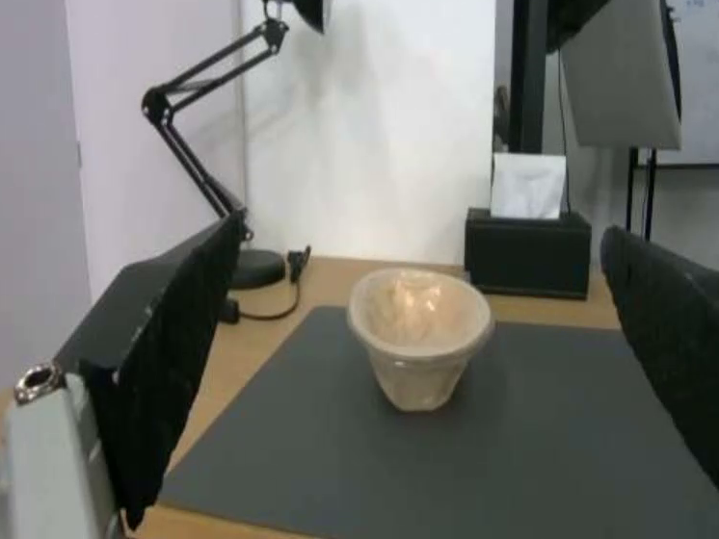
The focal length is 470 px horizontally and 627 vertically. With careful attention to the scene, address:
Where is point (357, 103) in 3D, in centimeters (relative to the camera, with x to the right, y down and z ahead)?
(-0.4, -25.5, 94.9)

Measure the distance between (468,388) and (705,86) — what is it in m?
2.54

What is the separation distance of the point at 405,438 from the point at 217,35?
2.618 ft

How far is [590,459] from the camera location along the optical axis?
399 millimetres

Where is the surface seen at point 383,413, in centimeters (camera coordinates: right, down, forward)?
(2.5, 10.9, 48.0)

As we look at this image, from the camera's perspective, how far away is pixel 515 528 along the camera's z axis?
0.34m

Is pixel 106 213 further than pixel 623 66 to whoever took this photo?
No

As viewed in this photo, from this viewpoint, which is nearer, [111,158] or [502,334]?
[502,334]

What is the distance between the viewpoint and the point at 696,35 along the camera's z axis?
223.4 cm

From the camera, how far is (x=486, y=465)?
0.40 metres

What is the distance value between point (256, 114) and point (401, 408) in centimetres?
69.4

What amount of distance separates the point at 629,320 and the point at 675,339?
0.02m

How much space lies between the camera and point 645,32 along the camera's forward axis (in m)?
1.59

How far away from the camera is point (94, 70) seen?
105.4 centimetres

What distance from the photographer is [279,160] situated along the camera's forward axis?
1009 millimetres

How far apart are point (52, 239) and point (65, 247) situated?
3.6cm

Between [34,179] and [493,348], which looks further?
[34,179]

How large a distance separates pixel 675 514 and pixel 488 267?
444 millimetres

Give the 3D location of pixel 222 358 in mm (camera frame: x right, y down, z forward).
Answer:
(-172, 84, 604)

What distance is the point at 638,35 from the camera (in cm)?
161.3

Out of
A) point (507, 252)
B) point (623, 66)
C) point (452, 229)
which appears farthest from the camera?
point (623, 66)

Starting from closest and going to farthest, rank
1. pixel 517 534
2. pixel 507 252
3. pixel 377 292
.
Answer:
pixel 517 534
pixel 377 292
pixel 507 252

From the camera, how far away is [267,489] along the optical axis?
39.4 centimetres
